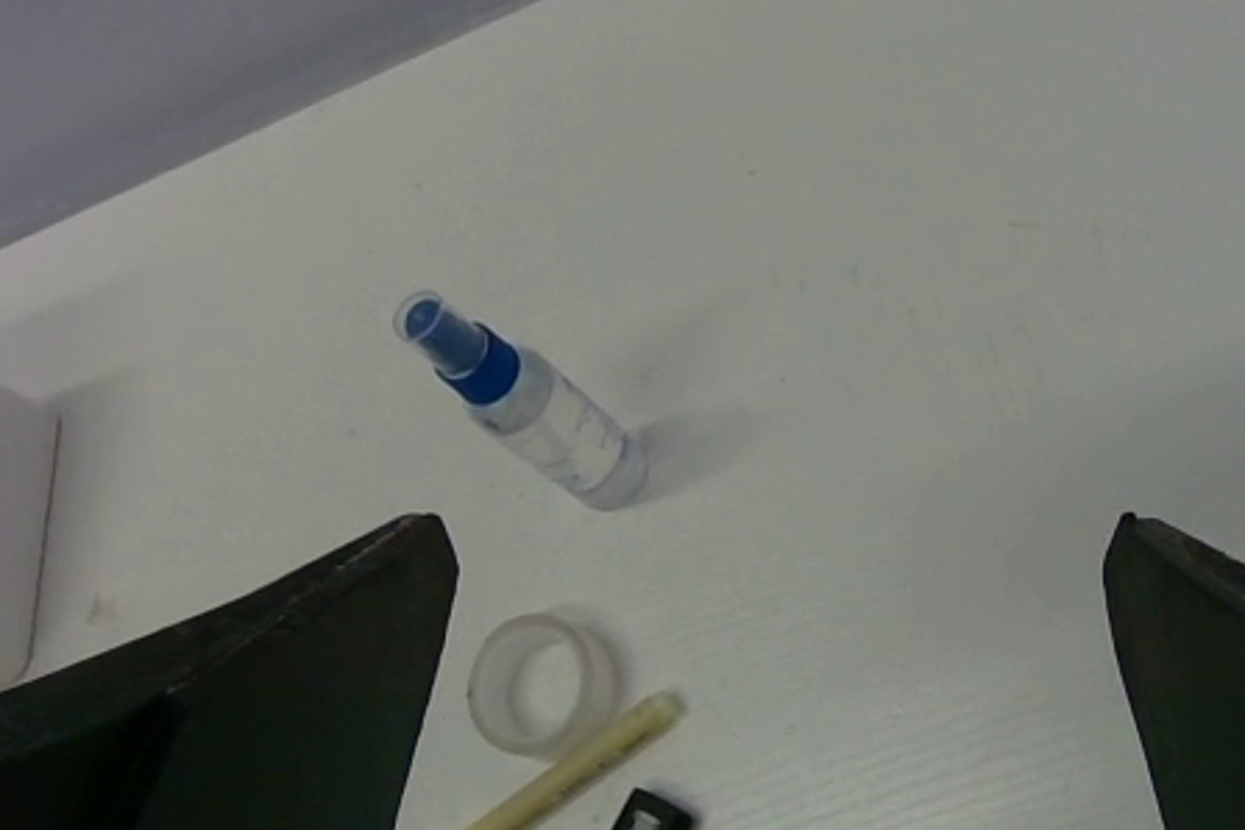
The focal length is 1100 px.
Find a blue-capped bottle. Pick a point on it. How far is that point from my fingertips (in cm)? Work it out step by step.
Where the fingertips would meet: at (770, 542), depth ≈ 14.9 cm
Blue-capped bottle: at (522, 399), depth ≈ 35.5 cm
Ahead = object depth - fingertip depth = 35.5 - 14.9 = 20.6 cm
Right of the fingertips ≈ -8.0 cm
Down from the fingertips ≈ -1.7 cm
Straight-line distance = √(ahead² + right² + down²) = √(20.6² + (-8.0)² + (-1.7)²) = 22.2 cm
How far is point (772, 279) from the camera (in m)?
0.450
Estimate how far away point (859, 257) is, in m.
0.441
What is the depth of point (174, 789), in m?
0.084
